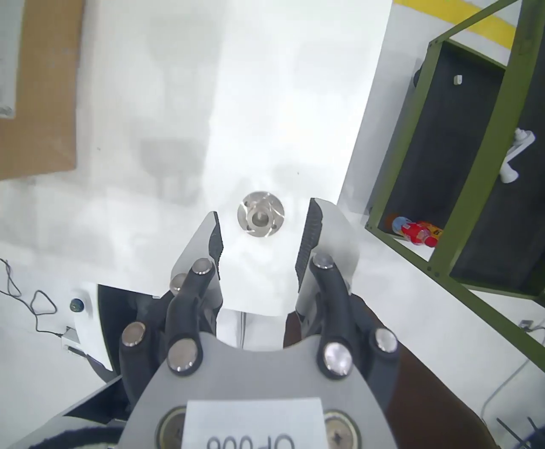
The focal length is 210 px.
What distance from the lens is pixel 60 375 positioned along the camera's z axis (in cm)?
119.7

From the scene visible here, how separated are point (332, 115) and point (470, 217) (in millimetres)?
412

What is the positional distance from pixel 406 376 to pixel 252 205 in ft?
1.647

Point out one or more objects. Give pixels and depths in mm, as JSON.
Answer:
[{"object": "bare tabletop", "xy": [256, 85], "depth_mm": 208}]

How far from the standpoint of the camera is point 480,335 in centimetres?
109.4

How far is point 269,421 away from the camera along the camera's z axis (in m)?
0.047

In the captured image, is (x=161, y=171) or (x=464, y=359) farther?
(x=464, y=359)

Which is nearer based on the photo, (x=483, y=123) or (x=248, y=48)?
(x=248, y=48)

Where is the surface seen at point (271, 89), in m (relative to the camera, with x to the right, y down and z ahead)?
(0.005, -0.135, 0.209)

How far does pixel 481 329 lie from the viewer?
108.1 centimetres

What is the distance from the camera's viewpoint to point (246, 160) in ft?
0.758

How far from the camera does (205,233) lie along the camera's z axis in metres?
0.108

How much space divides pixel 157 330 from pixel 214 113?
0.696 feet

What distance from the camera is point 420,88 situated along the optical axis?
0.613m

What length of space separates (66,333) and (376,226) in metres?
1.688

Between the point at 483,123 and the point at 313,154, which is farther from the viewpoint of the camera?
the point at 483,123

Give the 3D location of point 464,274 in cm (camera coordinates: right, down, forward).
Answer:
(50.0, 14.0, 47.9)

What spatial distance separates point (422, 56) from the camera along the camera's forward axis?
707 mm
